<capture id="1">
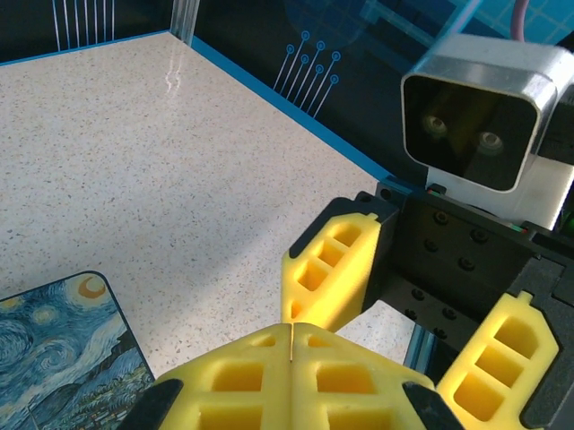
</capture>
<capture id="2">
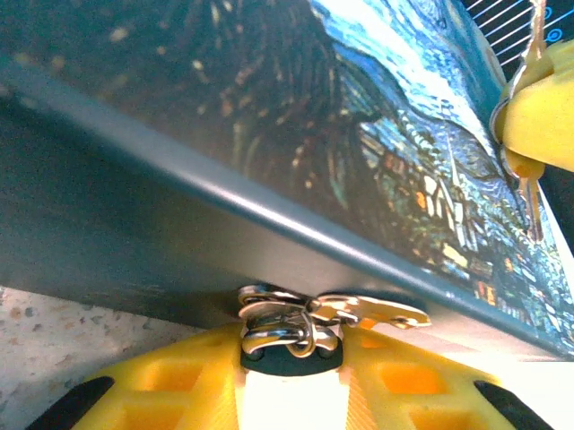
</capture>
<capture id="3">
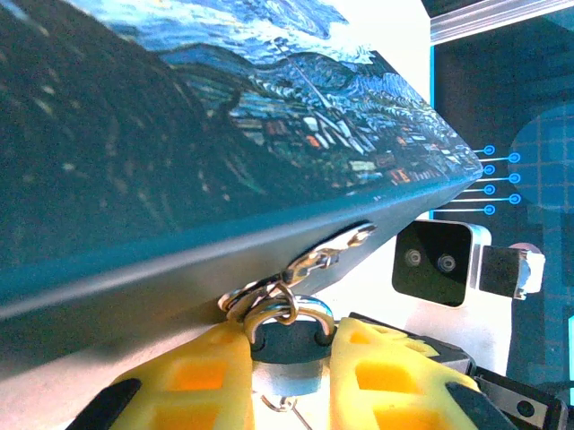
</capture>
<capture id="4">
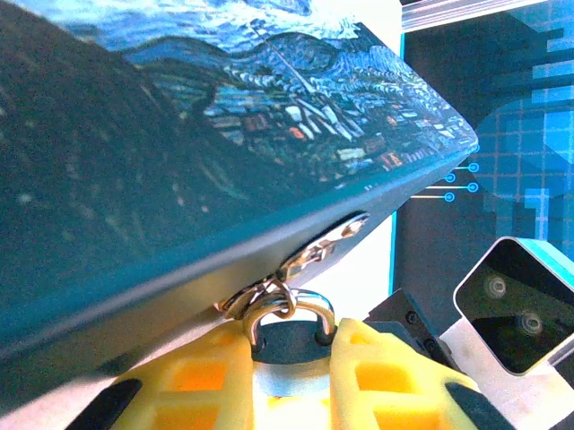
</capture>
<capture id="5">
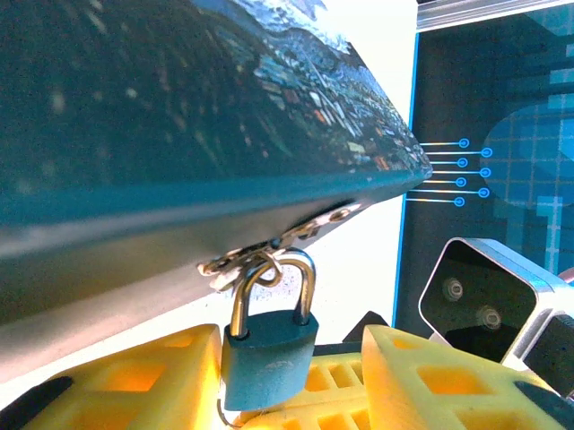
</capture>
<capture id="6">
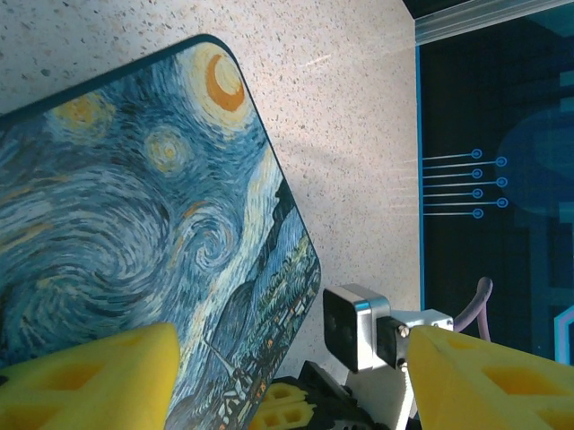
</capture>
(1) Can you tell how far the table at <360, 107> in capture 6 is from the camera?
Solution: Estimated at 42.0cm.
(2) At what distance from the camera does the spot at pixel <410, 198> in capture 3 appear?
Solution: 8.0cm, roughly.
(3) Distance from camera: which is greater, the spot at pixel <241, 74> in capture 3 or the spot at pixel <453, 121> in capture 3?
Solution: The spot at pixel <453, 121> in capture 3, it's more distant.
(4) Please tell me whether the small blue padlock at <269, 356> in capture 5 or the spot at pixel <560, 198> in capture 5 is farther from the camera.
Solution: Probably the spot at pixel <560, 198> in capture 5.
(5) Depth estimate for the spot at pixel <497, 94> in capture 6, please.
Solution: The camera is 62.4cm from the spot at pixel <497, 94> in capture 6.
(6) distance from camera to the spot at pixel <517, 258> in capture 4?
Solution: Around 13.8cm.
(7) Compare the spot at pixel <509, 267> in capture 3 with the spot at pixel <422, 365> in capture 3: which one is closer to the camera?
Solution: It looks like the spot at pixel <422, 365> in capture 3 is nearer.
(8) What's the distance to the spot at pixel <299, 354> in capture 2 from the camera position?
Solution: The camera is 7.5cm from the spot at pixel <299, 354> in capture 2.
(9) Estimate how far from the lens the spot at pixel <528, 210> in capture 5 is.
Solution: That's 59.0cm.
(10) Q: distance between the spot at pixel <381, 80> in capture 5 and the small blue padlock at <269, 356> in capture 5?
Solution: It comes to 48.0cm.
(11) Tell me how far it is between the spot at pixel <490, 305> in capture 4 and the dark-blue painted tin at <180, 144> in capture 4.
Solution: It comes to 14.5cm.
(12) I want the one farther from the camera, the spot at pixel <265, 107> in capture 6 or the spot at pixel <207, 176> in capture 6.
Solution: That's the spot at pixel <265, 107> in capture 6.
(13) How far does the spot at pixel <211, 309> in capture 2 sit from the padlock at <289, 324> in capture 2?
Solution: Just about 2.0cm.
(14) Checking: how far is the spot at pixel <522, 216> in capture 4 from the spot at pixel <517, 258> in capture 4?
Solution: They're about 55.6cm apart.
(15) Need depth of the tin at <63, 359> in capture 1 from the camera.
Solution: It's 25.0cm away.
